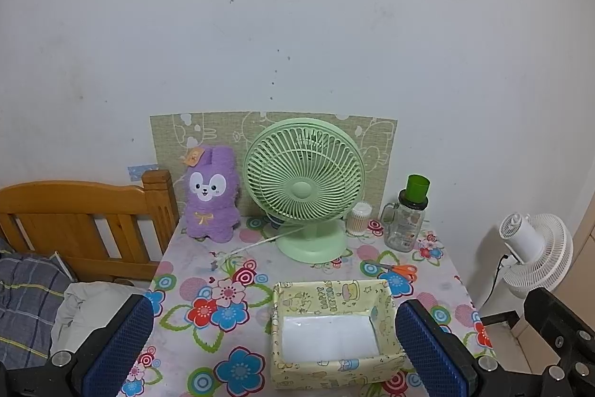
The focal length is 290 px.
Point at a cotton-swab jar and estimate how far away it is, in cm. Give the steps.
Location: (360, 219)
Edges: (353, 235), (362, 201)
Size in pixels = √((362 − 353)² + (235 − 201)²) = 35 px
True size ≈ 8.9 cm
Distance from the camera = focal length × true size ÷ size in pixels = 290 × 8.9 ÷ 35 = 73.7 cm
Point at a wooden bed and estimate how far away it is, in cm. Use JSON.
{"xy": [75, 221], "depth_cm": 78.1}
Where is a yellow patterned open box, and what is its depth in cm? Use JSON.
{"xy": [334, 335], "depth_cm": 47.8}
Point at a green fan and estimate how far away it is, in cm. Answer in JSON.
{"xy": [304, 186], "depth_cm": 48.5}
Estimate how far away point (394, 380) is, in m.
0.402
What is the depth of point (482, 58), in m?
0.510
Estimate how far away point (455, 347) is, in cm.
7.2
